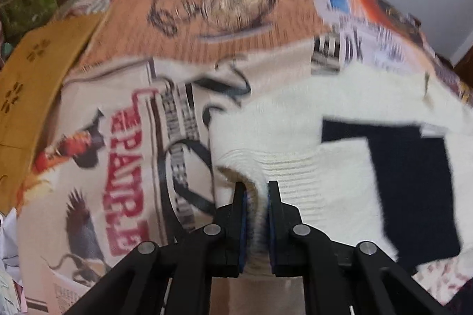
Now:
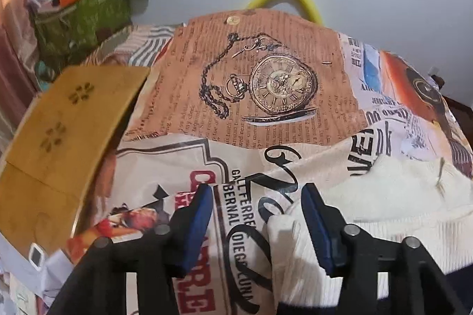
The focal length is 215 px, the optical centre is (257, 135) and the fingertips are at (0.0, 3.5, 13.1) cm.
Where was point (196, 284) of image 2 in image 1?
[127, 213]
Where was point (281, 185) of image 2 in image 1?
[230, 88]
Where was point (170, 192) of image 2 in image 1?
[107, 113]
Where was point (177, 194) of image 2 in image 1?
[113, 114]
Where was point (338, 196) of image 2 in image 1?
[299, 94]
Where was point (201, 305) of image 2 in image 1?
[134, 244]
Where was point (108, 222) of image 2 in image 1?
[44, 155]
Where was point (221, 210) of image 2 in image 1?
[160, 122]
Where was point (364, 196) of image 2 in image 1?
[333, 96]
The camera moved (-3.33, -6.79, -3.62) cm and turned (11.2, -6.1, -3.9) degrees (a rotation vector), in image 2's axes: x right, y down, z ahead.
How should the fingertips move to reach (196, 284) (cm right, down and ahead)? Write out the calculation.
Same point in image 1: (127, 213)
Lens distortion: too large to triangulate
Estimated depth ≈ 17.6 cm
Right of the camera ≈ -6.3 cm
Down from the camera ≈ 15.4 cm
From the fingertips = (right, down, depth) − fingertips = (-6.3, 15.4, 17.6) − (0.0, 3.5, 13.1) = (-6.3, 11.9, 4.5) cm
Between the fingers? no
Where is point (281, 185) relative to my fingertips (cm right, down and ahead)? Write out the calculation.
Same point in image 1: (230, 88)
Lens distortion: small
Without the rotation = (230, 88) rotated by (-11.2, 6.1, 3.9) degrees = (255, 130)
Parallax in y = 130 − 185 = -55 px
Pixels from centre = 130 − 135 = -5 px
Depth = (focal length × move down − pixels from centre × move ahead) ÷ parallax = (215 × (-6.79) − (-5) × (-3.62)) ÷ (-55) = (-1459.85 − 18.1) ÷ (-55) = -1477.95 ÷ (-55) = 26.9 cm
Right of the camera ≈ 3.1 cm
Down from the camera ≈ 6.4 cm
From the fingertips = (right, down, depth) − fingertips = (3.1, 6.4, 26.9) − (0.0, 3.5, 13.1) = (3.1, 2.9, 13.8) cm
Between the fingers? no
